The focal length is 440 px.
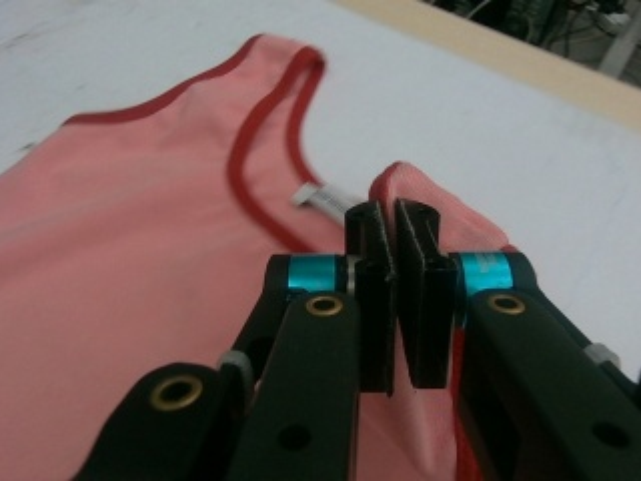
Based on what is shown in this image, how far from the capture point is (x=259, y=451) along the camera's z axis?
0.155ft

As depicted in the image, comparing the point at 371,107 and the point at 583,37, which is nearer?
the point at 371,107

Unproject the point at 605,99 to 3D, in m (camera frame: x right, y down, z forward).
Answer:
(0.203, -0.101, 0.297)

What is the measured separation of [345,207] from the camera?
23.4 cm

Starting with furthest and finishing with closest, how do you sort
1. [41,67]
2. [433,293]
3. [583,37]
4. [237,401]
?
[583,37] → [41,67] → [433,293] → [237,401]

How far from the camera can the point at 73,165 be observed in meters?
0.26

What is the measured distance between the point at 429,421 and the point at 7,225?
0.752 ft

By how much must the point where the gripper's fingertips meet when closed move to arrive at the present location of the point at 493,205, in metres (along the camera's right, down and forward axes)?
(0.079, -0.026, 0.120)

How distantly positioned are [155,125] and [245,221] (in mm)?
94

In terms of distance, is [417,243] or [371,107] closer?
[417,243]

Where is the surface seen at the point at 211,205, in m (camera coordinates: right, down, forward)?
(-0.058, -0.019, 0.238)

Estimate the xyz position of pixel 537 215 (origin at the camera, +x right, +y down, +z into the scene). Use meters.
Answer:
(0.117, -0.014, 0.229)

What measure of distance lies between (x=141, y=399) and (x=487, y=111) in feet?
0.91

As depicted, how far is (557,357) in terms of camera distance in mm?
59

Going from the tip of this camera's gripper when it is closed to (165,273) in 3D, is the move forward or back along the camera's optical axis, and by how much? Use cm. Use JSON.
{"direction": "forward", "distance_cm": 10.2}

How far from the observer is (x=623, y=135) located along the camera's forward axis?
26.2cm

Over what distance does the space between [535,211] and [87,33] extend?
0.34 meters

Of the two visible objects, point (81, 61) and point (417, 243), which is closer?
point (417, 243)

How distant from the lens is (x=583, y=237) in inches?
8.64

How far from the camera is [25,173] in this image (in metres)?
0.26

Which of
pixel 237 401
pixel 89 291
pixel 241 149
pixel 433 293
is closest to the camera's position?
pixel 237 401

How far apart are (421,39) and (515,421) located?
329 millimetres

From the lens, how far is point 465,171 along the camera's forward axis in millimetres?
247

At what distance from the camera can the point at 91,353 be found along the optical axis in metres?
0.19

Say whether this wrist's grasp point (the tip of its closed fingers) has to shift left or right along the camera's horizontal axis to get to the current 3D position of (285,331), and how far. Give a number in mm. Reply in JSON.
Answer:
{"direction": "left", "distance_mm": 20}

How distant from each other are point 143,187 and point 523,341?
0.23m

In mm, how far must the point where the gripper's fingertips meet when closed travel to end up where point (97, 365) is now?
142
